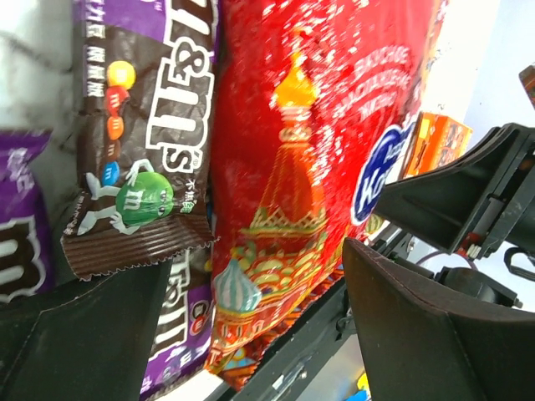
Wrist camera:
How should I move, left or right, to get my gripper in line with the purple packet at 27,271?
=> Left.
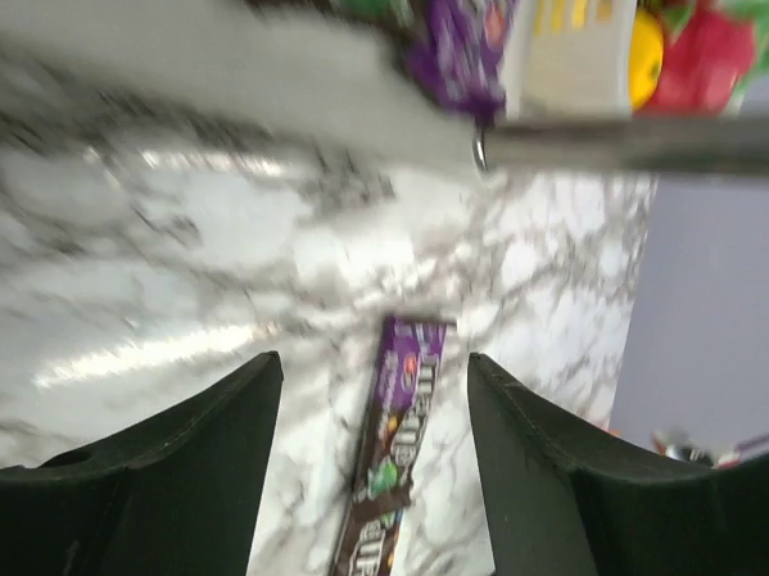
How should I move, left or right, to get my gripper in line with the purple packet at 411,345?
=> Right.
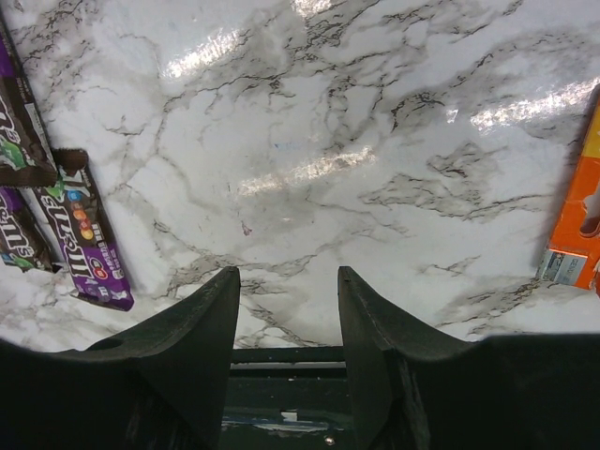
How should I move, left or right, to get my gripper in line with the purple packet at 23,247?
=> Left.
